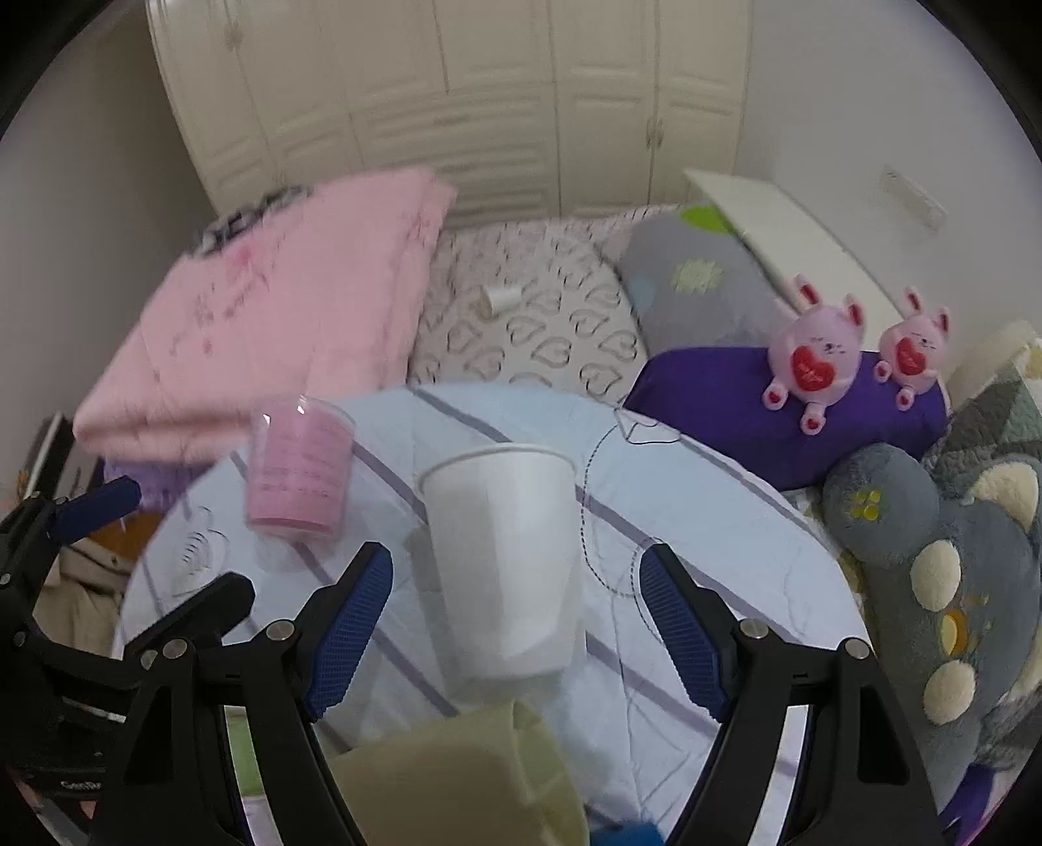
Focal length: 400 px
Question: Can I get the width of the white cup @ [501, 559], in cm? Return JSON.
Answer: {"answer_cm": 6.2}

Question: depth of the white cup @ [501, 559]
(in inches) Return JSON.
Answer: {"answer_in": 5.8}

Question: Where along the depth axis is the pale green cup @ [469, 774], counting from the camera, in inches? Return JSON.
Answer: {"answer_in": 3.7}

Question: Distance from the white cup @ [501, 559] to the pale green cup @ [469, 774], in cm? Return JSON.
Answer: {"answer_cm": 8.1}

